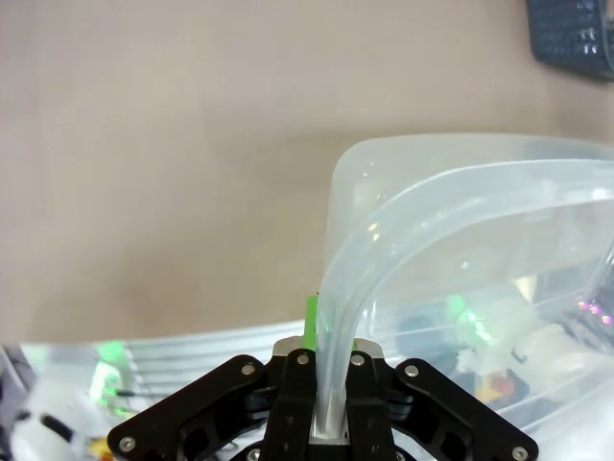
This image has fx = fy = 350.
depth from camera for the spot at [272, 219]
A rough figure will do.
About 35 centimetres.
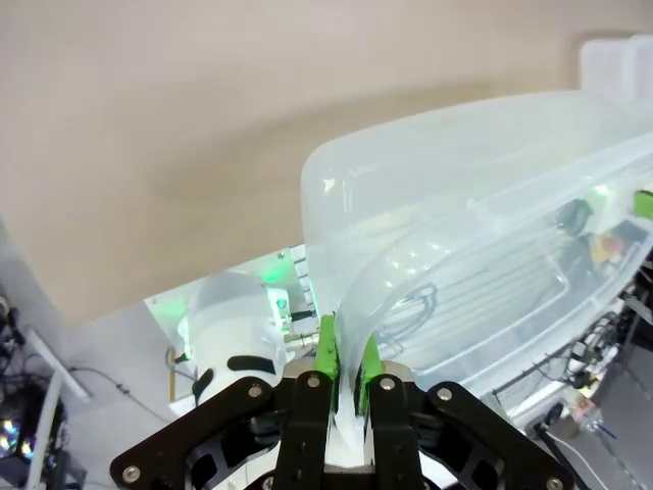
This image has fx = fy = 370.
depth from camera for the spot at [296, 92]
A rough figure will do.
About 32 centimetres.
